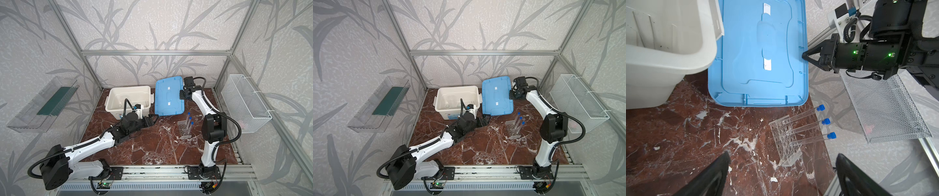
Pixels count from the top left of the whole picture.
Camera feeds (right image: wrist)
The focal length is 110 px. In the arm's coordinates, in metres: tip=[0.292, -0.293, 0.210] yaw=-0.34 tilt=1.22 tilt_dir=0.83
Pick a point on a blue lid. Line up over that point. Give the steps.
Blue lid: at (758, 59)
Spot straight below the gripper: (704, 169)
Error right in the image ≈ 0.016 m
Error up in the image ≈ 0.213 m
Image right, in the arm's axes = (cos(yaw), sin(yaw)) = (cos(-0.34), sin(-0.34)) = (0.943, -0.333)
Image up, in the arm's axes = (-sin(yaw), cos(yaw)) = (0.333, 0.943)
Move = error right × image right + error up × image up = 0.016 × (0.943, -0.333) + 0.213 × (0.333, 0.943) = (0.086, 0.196) m
Goal = tip + move = (0.292, -0.293) + (0.086, 0.196) = (0.378, -0.097) m
Distance to move = √(0.086² + 0.196²) = 0.214 m
Lined up before the move (within 0.02 m)? 0.214 ≥ 0.02, so no
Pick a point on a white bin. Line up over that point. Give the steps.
White bin: at (676, 64)
Spot straight below the gripper: (704, 169)
Error right in the image ≈ -0.090 m
Error up in the image ≈ 0.058 m
Image right, in the arm's axes = (cos(yaw), sin(yaw)) = (cos(-0.34), sin(-0.34)) = (0.943, -0.333)
Image up, in the arm's axes = (-sin(yaw), cos(yaw)) = (0.333, 0.943)
Move = error right × image right + error up × image up = -0.090 × (0.943, -0.333) + 0.058 × (0.333, 0.943) = (-0.066, 0.085) m
Goal = tip + move = (0.292, -0.293) + (-0.066, 0.085) = (0.226, -0.208) m
Distance to move = √((-0.066)² + 0.085²) = 0.108 m
Lined up before the move (within 0.02 m)? 0.108 ≥ 0.02, so no
